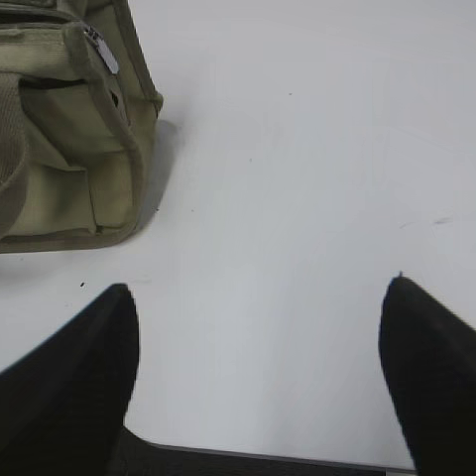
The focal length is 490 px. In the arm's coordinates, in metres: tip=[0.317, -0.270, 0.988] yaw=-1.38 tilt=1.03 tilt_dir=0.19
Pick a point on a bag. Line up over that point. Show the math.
Bag: at (40, 130)
Going straight down, the gripper lands at: (253, 466)
Error right in the image ≈ -0.143 m
Error up in the image ≈ 0.193 m
Image right, in the arm's axes = (cos(yaw), sin(yaw)) = (cos(-1.38), sin(-1.38)) = (0.190, -0.982)
Image up, in the arm's axes = (-sin(yaw), cos(yaw)) = (0.982, 0.190)
Move = error right × image right + error up × image up = -0.143 × (0.190, -0.982) + 0.193 × (0.982, 0.190) = (0.162, 0.177) m
Goal = tip + move = (0.317, -0.270) + (0.162, 0.177) = (0.479, -0.093) m
Distance to move = √(0.162² + 0.177²) = 0.240 m
Lined up already (within 0.02 m)? 0.240 ≥ 0.02, so no
